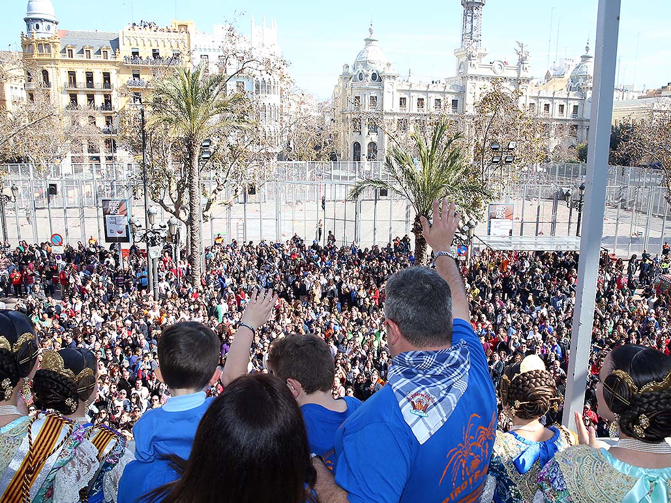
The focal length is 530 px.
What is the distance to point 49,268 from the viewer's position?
674 inches

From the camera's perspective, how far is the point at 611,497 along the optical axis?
2.15 meters

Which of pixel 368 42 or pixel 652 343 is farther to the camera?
pixel 368 42

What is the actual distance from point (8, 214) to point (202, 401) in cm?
2661

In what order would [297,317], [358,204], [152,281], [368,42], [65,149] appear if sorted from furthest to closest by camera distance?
[368,42], [65,149], [358,204], [152,281], [297,317]

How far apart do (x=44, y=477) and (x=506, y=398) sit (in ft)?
7.53

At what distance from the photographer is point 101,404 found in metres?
8.09

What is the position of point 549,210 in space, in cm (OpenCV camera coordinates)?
(1226, -237, 3020)

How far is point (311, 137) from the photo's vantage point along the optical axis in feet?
194

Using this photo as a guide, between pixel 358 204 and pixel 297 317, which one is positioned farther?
pixel 358 204

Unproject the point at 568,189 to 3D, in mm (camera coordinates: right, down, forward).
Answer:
(9655, -2583, 21817)

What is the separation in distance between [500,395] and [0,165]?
2607cm

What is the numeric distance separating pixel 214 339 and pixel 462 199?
44.2ft

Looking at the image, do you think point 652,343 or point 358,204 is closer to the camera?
point 652,343

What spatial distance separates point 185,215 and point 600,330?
18.1 m

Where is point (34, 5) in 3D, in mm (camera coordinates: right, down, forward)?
(-32453, -26624, 58497)

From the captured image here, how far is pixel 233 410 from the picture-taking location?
1487mm

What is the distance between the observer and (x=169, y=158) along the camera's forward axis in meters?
22.2

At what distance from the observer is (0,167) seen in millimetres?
22948

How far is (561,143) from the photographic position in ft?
221

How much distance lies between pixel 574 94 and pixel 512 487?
7992 cm

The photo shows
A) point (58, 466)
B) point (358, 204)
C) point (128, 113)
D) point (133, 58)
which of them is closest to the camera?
point (58, 466)

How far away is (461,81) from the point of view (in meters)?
71.0
